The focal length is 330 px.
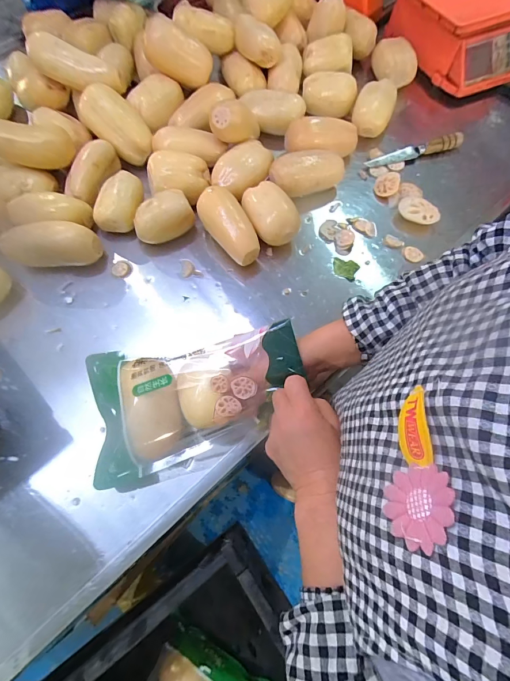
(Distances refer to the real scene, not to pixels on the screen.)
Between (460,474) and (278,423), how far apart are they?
20.6 cm

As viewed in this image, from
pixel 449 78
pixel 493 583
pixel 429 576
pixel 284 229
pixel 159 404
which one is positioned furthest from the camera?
pixel 449 78

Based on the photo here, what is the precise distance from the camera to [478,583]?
12.6cm

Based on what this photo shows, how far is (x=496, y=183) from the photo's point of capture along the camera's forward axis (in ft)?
2.079

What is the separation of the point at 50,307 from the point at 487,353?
1.946 feet

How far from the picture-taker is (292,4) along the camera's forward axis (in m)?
0.786

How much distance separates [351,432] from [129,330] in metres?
0.398

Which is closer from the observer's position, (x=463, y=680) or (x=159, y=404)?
(x=463, y=680)

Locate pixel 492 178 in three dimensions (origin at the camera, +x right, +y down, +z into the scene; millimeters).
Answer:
(461, -314, 643)

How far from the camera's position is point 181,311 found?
1.778 ft

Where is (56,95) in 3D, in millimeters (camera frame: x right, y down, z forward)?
(-417, -514, 697)

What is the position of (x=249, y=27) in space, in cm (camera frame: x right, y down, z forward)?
(-1.1, -63.9, 67.7)

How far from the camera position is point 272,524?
1.139m

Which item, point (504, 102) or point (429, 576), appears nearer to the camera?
point (429, 576)

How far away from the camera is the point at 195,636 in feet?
1.648

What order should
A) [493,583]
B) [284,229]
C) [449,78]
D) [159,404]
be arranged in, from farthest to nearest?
[449,78] → [284,229] → [159,404] → [493,583]

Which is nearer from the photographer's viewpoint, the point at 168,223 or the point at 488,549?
the point at 488,549

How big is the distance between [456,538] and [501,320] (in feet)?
0.335

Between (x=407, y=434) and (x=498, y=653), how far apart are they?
0.276 ft

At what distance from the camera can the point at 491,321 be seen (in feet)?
0.555

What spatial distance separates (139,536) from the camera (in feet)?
1.323

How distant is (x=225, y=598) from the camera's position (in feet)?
1.950

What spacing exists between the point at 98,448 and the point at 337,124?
708mm
